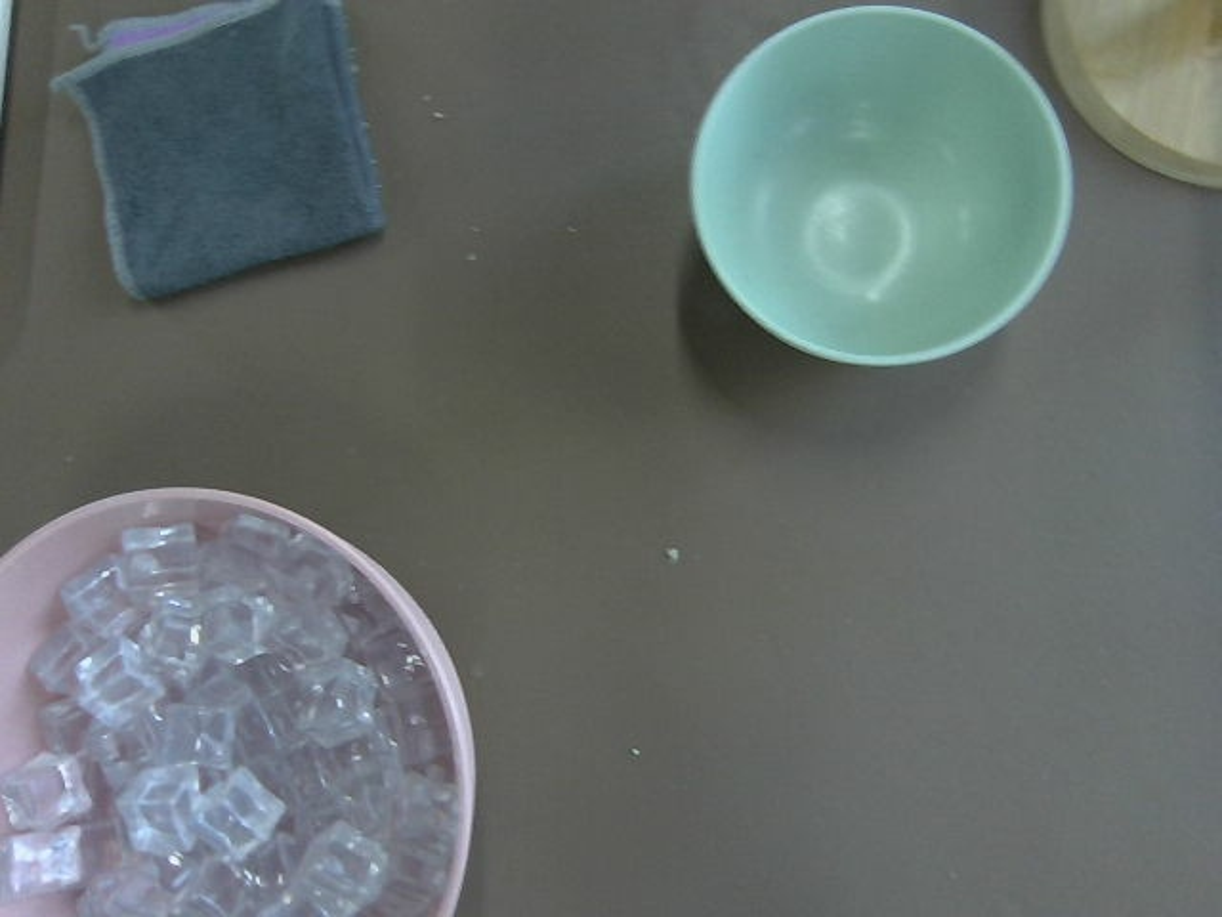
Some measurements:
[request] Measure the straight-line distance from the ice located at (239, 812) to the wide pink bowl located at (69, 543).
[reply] about 114 mm
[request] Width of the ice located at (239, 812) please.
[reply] about 27 mm
